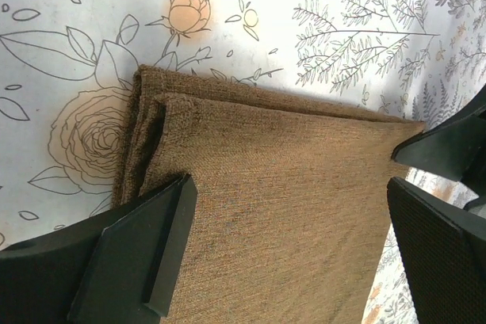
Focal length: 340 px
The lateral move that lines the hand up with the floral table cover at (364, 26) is 0.05 m right.
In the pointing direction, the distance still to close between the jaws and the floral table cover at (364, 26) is 0.11 m.
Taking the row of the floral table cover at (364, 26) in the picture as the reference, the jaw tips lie below it.
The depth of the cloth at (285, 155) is 0.19 m.
